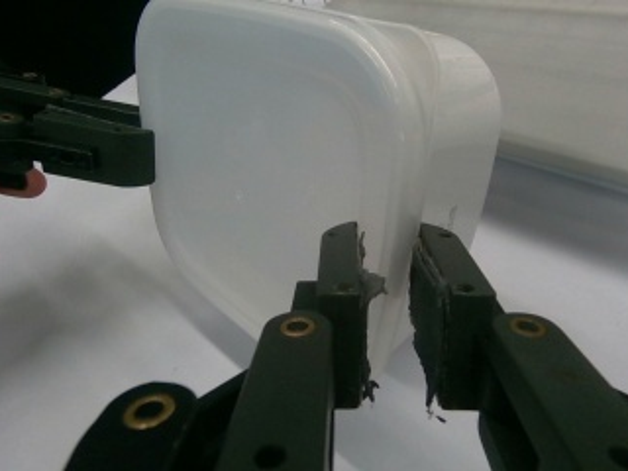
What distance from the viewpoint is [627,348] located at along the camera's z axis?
15.7 centimetres

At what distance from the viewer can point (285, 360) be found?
6.1cm

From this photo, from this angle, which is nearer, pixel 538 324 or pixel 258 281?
pixel 538 324

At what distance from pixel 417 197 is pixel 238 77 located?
0.070m

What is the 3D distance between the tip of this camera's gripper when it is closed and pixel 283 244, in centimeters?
4.6

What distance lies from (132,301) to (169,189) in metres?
0.109

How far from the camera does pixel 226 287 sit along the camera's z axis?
0.182m

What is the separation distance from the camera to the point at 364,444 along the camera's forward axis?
172mm

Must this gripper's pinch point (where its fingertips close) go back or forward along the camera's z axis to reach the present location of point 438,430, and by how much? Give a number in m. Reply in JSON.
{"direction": "forward", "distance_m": 0.053}

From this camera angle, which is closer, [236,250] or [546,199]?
[236,250]

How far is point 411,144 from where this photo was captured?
0.089m

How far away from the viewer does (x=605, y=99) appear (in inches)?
8.40

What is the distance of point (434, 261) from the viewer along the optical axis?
85mm

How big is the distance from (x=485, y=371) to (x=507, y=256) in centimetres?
14.3

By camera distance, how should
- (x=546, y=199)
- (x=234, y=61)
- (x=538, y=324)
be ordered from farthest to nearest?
(x=546, y=199) > (x=234, y=61) > (x=538, y=324)

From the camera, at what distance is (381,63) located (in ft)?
0.292

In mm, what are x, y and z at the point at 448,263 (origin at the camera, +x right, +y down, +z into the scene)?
(27, 6, 82)

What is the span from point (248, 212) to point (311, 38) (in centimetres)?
7.5

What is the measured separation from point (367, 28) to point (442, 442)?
0.489 ft

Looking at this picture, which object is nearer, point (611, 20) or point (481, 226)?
point (481, 226)

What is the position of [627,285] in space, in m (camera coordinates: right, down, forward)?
(0.134, 0.021, 0.171)

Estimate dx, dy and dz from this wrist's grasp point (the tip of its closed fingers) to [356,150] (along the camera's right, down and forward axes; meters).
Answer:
(-0.009, -0.026, -0.014)

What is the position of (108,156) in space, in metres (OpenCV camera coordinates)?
(-0.077, -0.030, 0.167)

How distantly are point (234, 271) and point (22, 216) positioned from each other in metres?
0.271

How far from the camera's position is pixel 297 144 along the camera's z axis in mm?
118

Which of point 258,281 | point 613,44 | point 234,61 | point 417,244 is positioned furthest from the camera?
point 613,44

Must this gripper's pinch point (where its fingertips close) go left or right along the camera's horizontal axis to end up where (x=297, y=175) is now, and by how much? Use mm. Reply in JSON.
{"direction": "left", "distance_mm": 23}
